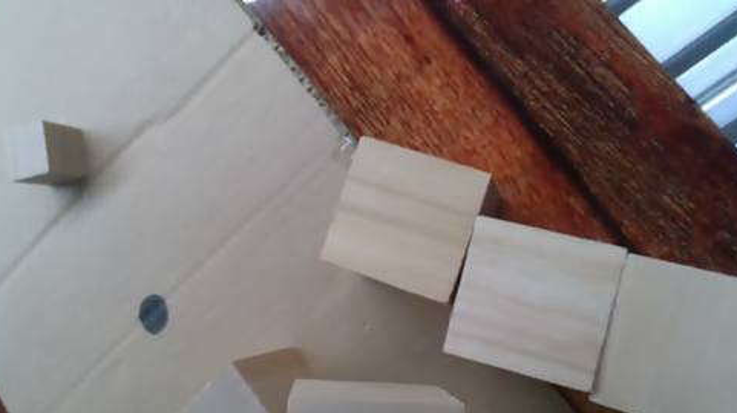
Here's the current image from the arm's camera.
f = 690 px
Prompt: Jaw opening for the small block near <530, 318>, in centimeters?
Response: about 6.0 cm

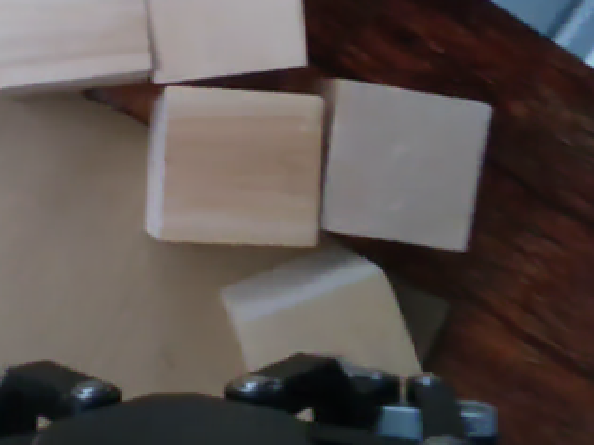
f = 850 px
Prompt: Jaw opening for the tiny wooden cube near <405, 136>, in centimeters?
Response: about 6.0 cm

